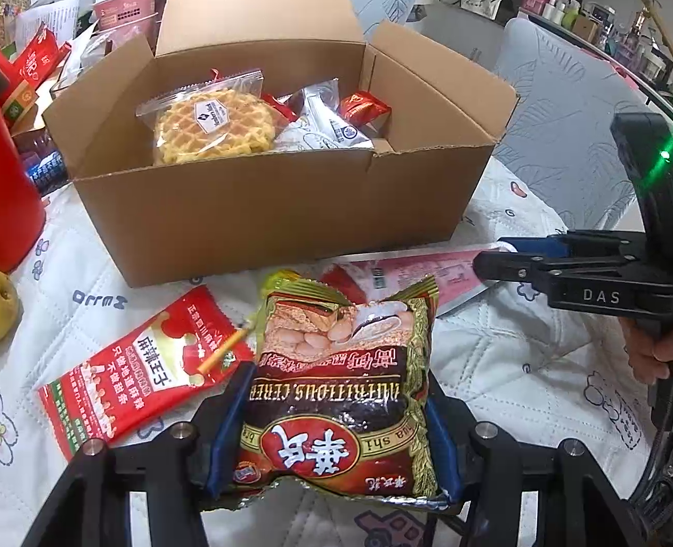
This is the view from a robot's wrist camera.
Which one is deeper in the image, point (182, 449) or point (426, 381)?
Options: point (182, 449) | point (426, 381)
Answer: point (426, 381)
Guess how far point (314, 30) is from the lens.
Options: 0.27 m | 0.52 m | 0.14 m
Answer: 0.27 m
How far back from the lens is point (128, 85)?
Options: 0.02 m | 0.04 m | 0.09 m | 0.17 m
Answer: 0.17 m
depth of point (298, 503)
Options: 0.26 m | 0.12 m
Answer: 0.12 m
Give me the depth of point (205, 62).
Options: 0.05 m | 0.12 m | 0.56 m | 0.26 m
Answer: 0.26 m
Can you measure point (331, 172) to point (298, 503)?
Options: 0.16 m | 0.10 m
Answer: 0.16 m
